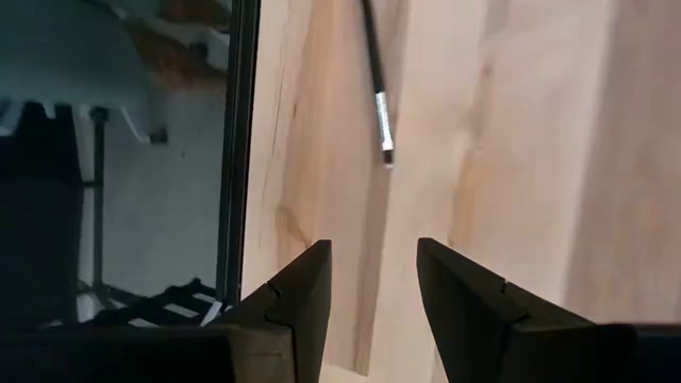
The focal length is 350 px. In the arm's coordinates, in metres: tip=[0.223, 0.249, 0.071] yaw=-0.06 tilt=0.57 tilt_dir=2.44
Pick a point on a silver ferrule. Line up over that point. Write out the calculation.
Silver ferrule: at (381, 105)
Going straight down, the gripper lands at: (436, 222)
Gap right in the picture ≈ -0.029 m
Gap up in the picture ≈ 0.062 m
Picture right, in the arm's axes = (cos(yaw), sin(yaw)) = (cos(-0.06), sin(-0.06)) = (0.998, -0.060)
Picture up, in the arm's axes = (-sin(yaw), cos(yaw)) = (0.060, 0.998)
Move = gap right × picture right + gap up × picture up = -0.029 × (0.998, -0.060) + 0.062 × (0.060, 0.998) = (-0.025, 0.064) m
New position = tip + move = (0.223, 0.249) + (-0.025, 0.064) = (0.198, 0.313) m
Distance to move = √((-0.025)² + 0.064²) = 0.069 m
Lined up before the move (within 0.02 m)? 0.069 ≥ 0.02, so no
